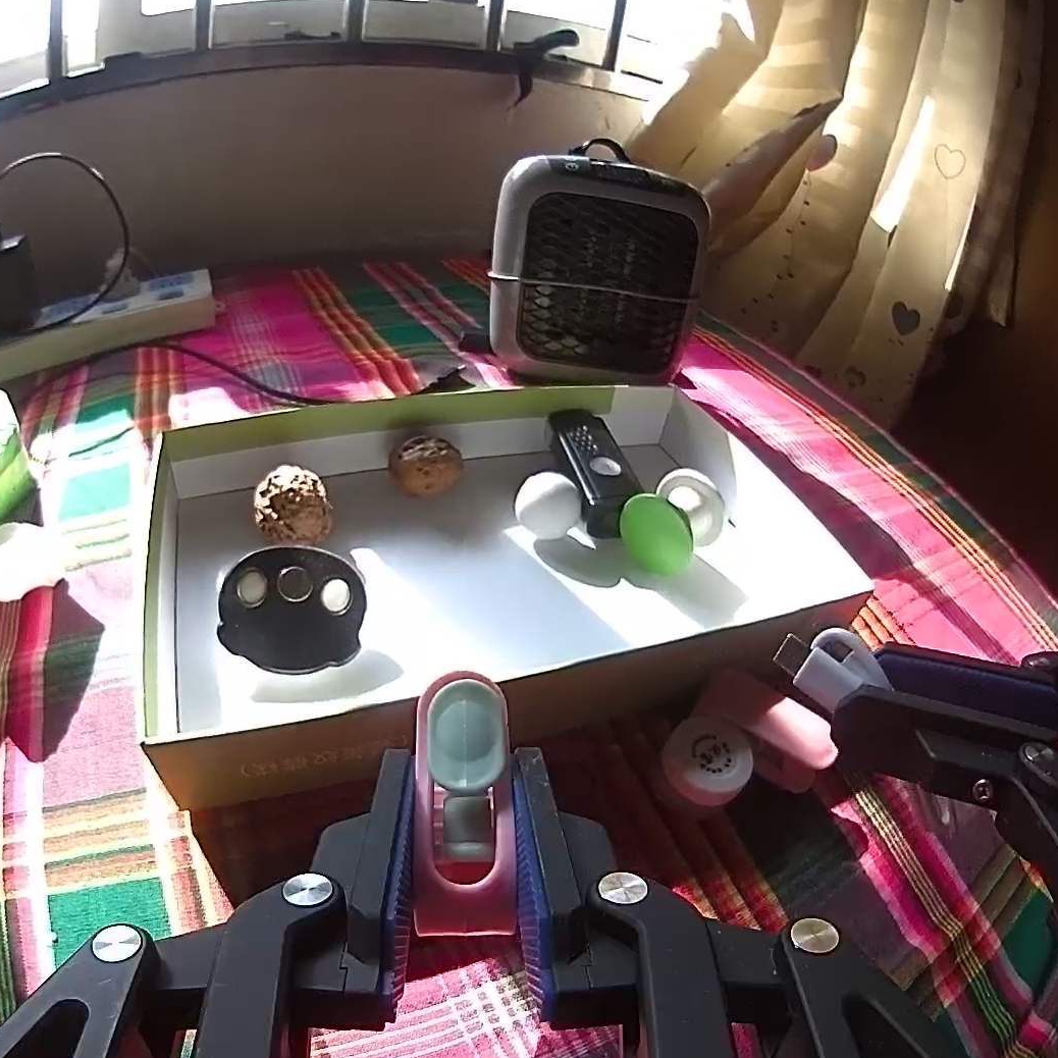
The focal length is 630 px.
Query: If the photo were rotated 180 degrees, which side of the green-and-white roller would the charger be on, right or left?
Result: Right
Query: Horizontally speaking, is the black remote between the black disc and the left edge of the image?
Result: No
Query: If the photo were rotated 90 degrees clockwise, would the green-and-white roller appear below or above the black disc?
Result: Below
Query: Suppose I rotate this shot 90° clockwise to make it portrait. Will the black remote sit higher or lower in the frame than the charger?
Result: Lower
